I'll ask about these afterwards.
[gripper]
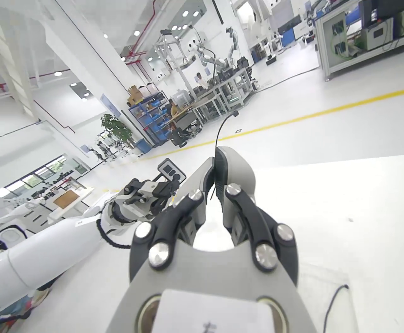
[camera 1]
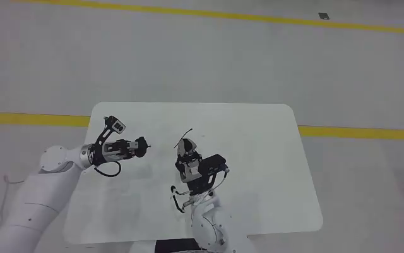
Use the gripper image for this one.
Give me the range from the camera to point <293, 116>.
209 cm
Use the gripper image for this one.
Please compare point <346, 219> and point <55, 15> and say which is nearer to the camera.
point <346, 219>
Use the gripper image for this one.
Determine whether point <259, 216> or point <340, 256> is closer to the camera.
point <259, 216>
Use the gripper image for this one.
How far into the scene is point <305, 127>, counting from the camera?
177 cm
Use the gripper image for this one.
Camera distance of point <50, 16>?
350 cm
